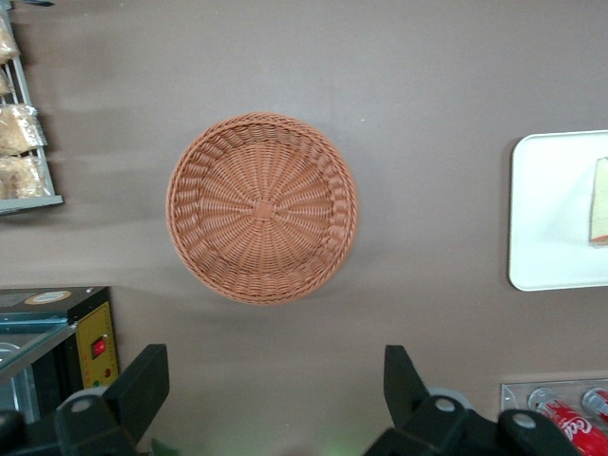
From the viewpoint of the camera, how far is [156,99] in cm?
58.4

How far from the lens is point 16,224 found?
61.6 centimetres

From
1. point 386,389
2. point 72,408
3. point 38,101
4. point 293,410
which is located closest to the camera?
point 72,408

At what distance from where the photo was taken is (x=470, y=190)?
24.16 inches

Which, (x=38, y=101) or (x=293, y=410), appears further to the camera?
(x=293, y=410)

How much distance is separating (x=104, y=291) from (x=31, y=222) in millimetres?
167

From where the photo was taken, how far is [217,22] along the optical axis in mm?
566

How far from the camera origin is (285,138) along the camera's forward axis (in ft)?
1.872

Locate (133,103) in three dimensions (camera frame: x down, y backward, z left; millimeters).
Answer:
(-207, -585, 276)

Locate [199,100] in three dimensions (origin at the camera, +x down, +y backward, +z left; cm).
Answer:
(-21.1, -58.5, 17.0)

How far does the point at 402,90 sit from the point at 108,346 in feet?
2.110

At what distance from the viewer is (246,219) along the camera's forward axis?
60.7 centimetres

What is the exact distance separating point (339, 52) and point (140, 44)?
1.022 ft

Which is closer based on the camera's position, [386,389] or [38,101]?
[386,389]

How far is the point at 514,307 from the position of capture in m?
0.649

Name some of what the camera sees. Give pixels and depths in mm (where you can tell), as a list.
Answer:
- empty basket (263, 205): 602 mm
- sandwich (598, 201)

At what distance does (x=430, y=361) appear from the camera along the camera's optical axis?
665 mm

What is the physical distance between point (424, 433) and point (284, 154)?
1.747 ft
